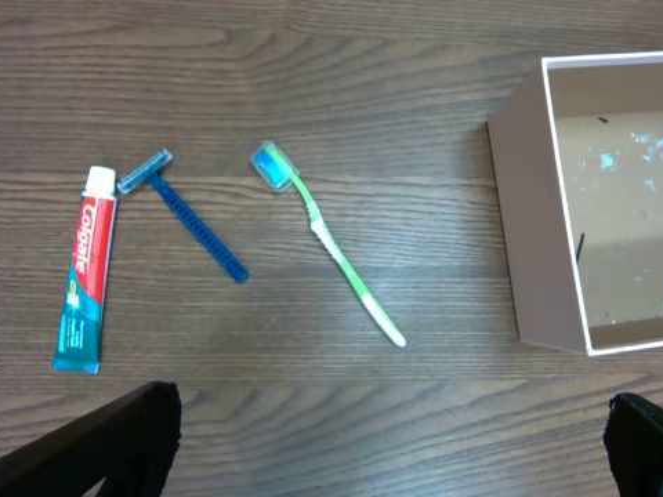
> Keeping the green toothbrush at (328, 240) visible while masking the Colgate toothpaste tube at (86, 268), from which side of the image should a card slide in: left or right?
left
> If the image were flipped only top to bottom, which side of the green toothbrush at (328, 240) would the Colgate toothpaste tube at (86, 268) be on, left or right?
left
> Would a sideways shift to the camera's left take the gripper away from or toward the blue razor at (184, 213)?
toward
> Viewed in portrait after a clockwise quarter-turn, does the blue razor at (184, 213) lie toward the top or bottom?
top
